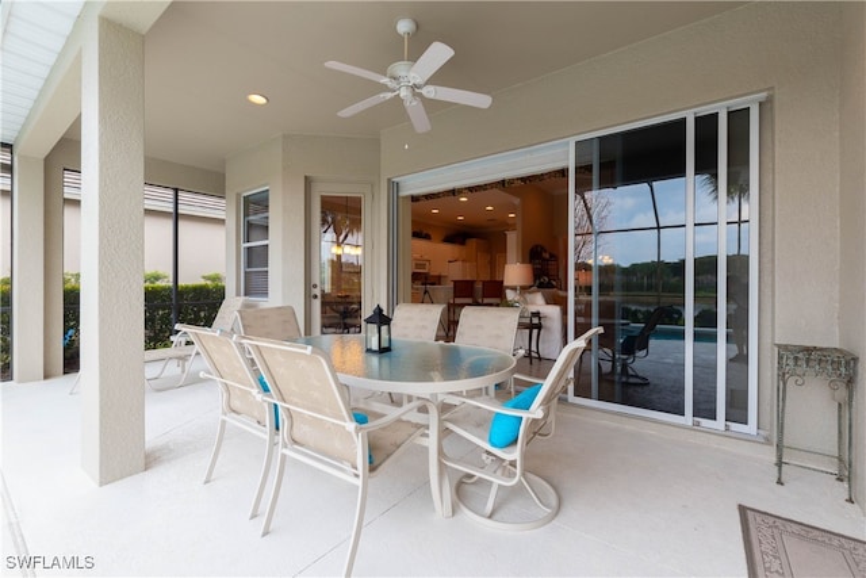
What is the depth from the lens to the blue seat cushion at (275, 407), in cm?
200.3
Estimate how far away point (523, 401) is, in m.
1.639
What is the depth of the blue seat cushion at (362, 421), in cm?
182.8
